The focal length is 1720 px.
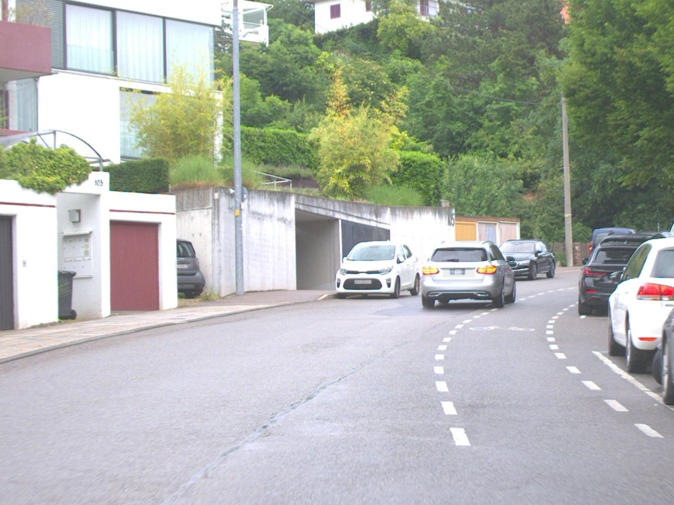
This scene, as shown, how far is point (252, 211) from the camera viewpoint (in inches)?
1745

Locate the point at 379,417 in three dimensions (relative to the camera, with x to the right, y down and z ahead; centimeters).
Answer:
(35, 134, 1398)

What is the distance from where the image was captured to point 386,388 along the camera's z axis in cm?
1654

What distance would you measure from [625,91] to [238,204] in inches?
446

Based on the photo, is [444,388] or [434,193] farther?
[434,193]

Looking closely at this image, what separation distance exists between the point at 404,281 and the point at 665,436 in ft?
102

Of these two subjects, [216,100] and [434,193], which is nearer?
[216,100]

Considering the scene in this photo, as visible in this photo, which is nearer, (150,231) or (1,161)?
(1,161)

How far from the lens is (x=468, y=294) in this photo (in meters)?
36.2

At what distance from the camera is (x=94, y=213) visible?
35.2m

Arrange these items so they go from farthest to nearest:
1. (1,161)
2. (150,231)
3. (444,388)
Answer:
1. (150,231)
2. (1,161)
3. (444,388)

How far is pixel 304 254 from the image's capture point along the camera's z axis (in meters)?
50.0

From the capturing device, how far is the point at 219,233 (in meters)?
44.3

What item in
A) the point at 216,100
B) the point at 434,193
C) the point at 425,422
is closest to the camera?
the point at 425,422

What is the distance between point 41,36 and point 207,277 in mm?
7201

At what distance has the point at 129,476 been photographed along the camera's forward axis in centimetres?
1076

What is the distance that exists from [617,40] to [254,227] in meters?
12.9

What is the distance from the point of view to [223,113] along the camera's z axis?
4831 cm

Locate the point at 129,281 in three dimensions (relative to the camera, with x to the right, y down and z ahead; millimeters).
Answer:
(-4716, 658, 39087)

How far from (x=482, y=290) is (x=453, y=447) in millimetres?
23944

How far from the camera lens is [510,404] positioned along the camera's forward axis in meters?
15.4

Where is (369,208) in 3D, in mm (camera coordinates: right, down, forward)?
(1057, -1431, 56638)

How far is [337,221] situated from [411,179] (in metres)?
12.8
